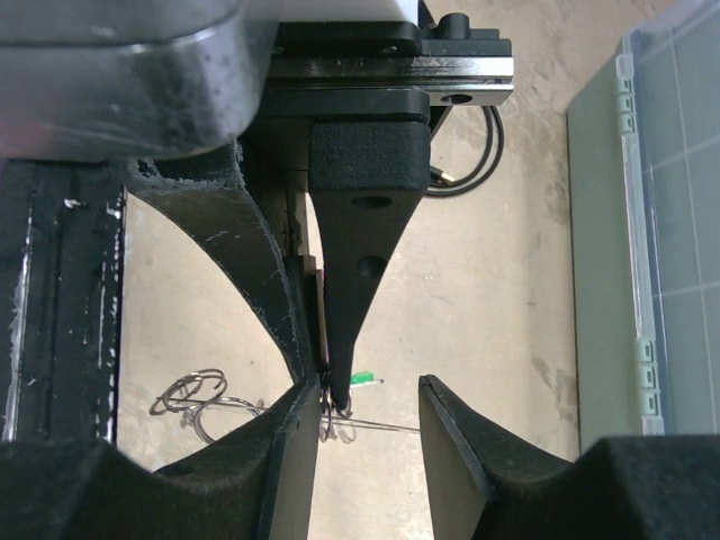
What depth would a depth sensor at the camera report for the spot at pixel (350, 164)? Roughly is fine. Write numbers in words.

Three inches

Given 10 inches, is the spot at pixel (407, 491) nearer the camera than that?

No

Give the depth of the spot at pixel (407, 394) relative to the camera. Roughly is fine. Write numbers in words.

Seventeen inches

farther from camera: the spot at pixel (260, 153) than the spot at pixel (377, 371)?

No

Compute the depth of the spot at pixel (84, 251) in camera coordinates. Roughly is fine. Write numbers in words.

Fifteen inches

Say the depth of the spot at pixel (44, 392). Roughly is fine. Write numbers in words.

Fourteen inches

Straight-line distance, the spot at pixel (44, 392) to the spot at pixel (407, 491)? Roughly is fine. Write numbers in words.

Eleven inches

